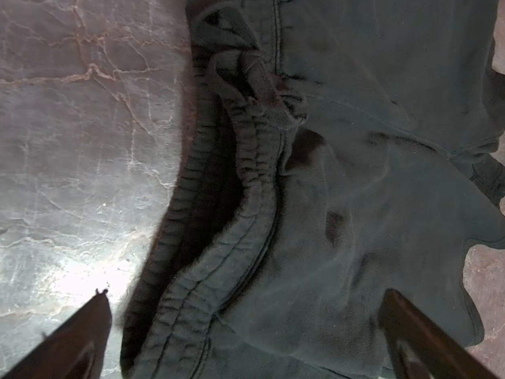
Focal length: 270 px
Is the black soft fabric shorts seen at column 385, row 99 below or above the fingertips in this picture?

above

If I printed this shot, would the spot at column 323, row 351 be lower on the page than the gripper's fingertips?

yes

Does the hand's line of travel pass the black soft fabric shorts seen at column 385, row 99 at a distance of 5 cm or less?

no

